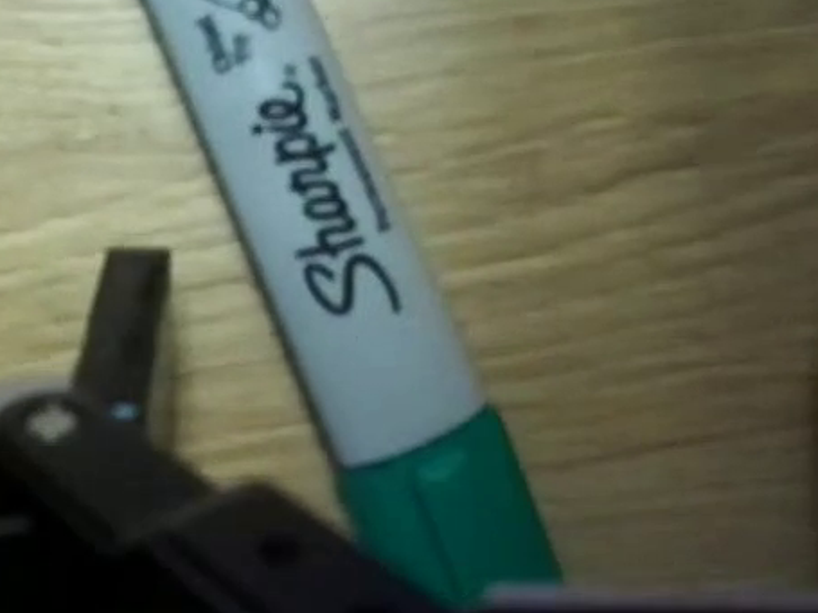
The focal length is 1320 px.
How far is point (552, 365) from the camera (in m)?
0.192
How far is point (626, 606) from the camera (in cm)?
9.8
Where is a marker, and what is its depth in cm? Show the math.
Pixel: (410, 426)
Opposite edges: (243, 242), (388, 183)
Size in the image = √((388 - 243)² + (242 - 183)²) = 157 px
Physical size ≈ 2.0 cm
Depth = focal length × physical size / size in the image = 1320 × 2.0 / 157 = 16.8 cm
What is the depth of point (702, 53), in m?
0.190
